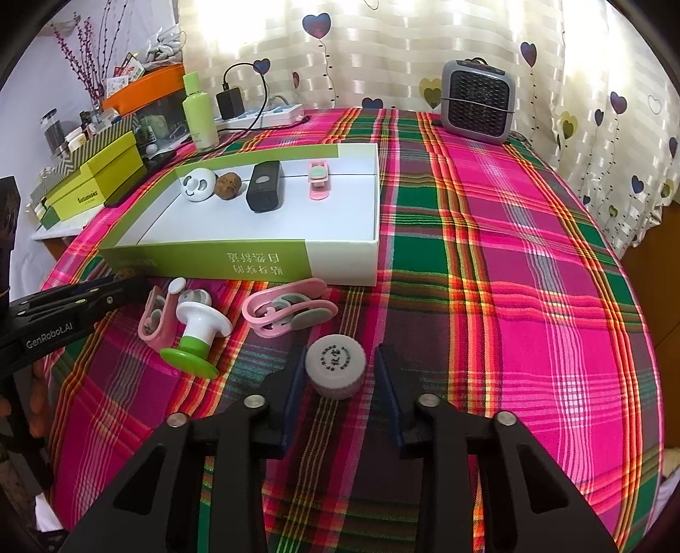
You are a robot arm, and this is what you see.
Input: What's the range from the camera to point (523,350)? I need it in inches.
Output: 4.6 inches
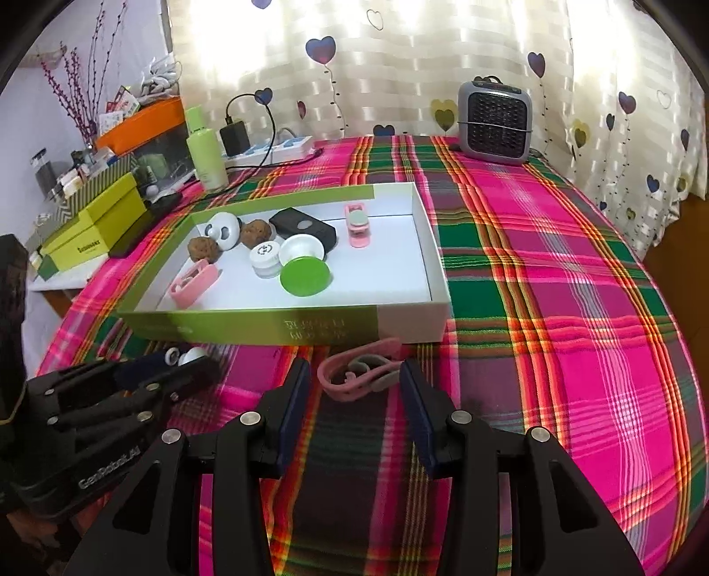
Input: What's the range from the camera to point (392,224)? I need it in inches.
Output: 9.5 inches
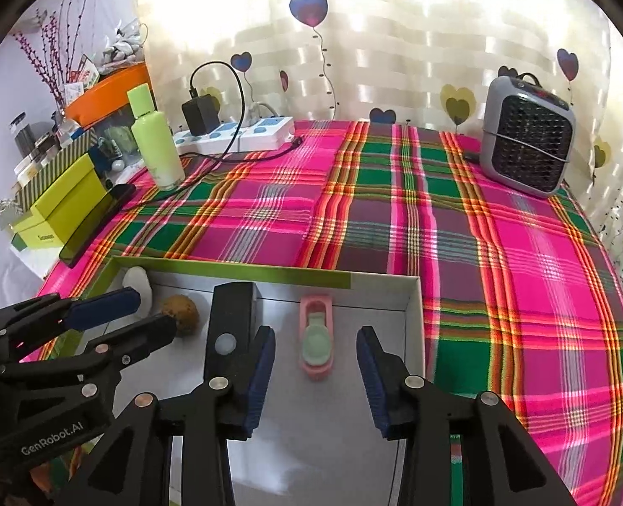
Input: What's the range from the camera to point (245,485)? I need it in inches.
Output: 3.6 inches
